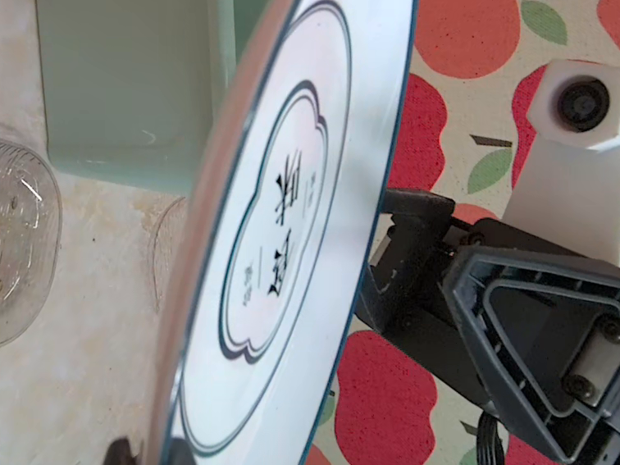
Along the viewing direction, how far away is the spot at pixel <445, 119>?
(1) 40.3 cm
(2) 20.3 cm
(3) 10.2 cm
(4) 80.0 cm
(4) 80.0 cm
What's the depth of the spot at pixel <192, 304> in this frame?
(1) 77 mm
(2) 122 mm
(1) 77 mm
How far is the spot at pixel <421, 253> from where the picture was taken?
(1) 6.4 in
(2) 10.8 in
(2) 10.8 in
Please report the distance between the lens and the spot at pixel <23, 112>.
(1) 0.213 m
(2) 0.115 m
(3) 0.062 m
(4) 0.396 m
(4) 0.396 m
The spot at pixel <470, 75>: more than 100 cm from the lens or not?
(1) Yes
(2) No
(2) No
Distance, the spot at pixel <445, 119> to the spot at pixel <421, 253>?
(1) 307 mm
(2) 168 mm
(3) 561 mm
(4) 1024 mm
(3) 561 mm
